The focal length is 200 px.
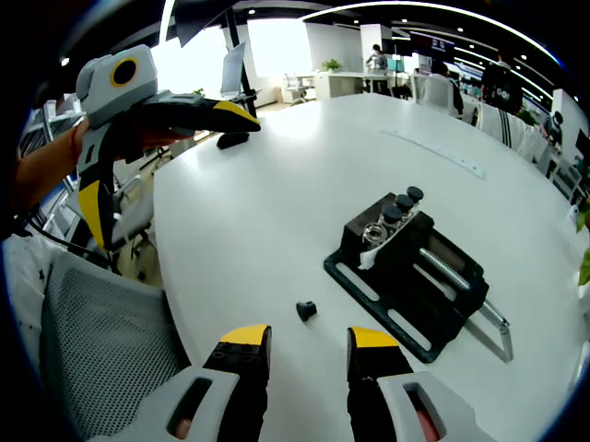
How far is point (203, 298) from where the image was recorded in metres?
0.192

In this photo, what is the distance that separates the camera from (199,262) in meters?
0.225

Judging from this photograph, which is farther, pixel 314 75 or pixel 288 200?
pixel 314 75

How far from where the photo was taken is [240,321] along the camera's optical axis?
0.172m

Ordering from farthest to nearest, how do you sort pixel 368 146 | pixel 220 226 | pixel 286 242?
pixel 368 146, pixel 220 226, pixel 286 242

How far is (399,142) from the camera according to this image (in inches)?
15.38

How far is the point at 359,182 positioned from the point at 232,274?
0.227m

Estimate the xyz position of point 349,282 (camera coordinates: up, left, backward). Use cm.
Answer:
(-4.5, -4.4, -18.4)

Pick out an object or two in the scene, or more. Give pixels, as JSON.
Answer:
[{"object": "mesh chair", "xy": [112, 342]}]

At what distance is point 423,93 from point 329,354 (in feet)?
6.697

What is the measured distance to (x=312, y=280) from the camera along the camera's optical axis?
0.194 m

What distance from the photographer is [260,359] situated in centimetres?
7.4

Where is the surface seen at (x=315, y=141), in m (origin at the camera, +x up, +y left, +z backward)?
(0.219, -0.026, -0.415)

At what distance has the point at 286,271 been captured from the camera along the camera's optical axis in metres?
0.205

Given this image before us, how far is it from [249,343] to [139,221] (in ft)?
4.423

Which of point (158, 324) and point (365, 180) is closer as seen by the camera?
point (158, 324)

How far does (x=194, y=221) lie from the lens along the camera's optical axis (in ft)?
0.921

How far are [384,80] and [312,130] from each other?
3.982 metres
